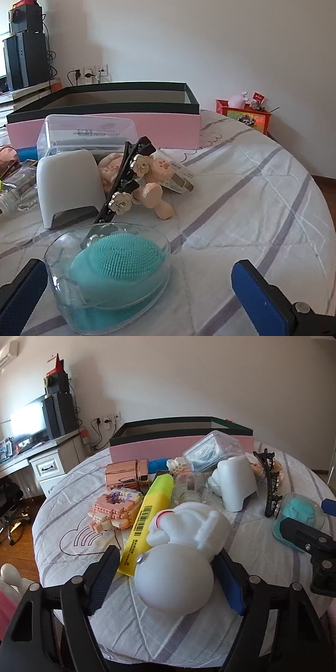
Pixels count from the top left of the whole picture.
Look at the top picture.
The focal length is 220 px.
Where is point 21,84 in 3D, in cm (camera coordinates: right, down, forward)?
(-86.1, -55.2, 106.5)

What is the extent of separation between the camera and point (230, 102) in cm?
131.5

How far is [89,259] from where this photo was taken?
0.099 m

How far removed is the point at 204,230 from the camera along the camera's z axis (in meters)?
0.153

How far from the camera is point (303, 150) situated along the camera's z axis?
155.3 cm

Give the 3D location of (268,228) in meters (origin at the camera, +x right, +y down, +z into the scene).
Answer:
(0.080, 0.044, 0.157)

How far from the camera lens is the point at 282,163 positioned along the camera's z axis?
0.866 feet

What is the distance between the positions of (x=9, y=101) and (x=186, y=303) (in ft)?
4.145

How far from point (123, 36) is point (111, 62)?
20.0cm

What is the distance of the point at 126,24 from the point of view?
3.941 feet

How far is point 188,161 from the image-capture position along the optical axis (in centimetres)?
25.1

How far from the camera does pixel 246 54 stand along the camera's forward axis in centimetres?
127.3

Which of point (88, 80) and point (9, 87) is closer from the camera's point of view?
point (9, 87)

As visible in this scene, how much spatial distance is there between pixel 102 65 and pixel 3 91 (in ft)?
2.262

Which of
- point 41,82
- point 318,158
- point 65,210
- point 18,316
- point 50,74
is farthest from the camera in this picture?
point 318,158

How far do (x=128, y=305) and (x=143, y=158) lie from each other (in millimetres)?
96

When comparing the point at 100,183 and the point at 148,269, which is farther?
the point at 100,183
